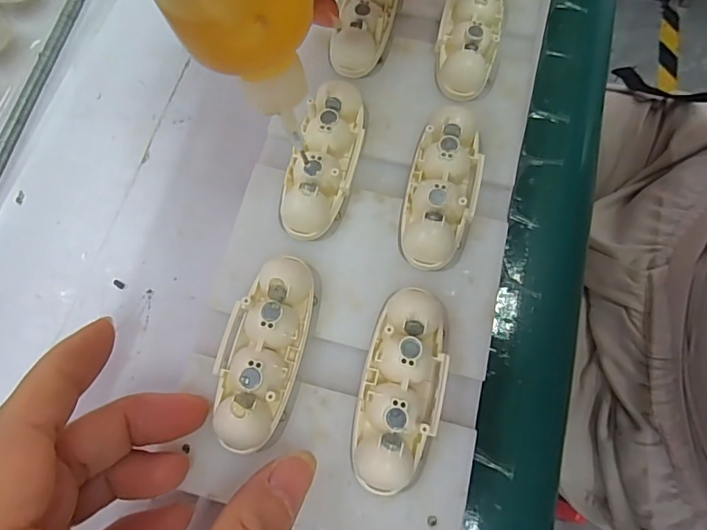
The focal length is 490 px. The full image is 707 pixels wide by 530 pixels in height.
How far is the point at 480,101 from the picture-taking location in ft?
0.654

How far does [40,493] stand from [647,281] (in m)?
0.362

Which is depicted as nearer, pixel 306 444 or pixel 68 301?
pixel 306 444

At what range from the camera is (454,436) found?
0.548 feet

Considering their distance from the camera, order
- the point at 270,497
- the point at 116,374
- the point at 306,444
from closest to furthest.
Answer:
the point at 270,497
the point at 306,444
the point at 116,374

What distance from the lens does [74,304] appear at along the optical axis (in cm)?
19.3

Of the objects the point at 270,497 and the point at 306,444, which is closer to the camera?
the point at 270,497

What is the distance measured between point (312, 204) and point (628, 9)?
4.840ft

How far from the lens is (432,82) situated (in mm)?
200

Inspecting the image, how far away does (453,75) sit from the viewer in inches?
7.59

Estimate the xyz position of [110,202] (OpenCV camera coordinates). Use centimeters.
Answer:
(-10.4, -2.7, 20.5)

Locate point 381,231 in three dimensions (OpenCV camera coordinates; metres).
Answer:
(0.010, -0.013, 0.185)

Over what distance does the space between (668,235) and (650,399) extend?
0.113 m

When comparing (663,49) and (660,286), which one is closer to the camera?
(660,286)

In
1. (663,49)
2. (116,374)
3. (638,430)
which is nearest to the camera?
(116,374)

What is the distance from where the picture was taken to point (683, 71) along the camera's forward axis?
123.1cm

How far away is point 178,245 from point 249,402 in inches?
3.09

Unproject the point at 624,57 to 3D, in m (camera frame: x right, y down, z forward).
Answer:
(0.704, -0.547, 1.279)

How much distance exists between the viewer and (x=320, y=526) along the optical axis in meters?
0.159

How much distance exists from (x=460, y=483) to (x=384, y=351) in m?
0.047

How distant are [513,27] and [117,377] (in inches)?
8.57

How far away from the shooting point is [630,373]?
1.135ft

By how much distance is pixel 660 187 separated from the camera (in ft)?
1.263
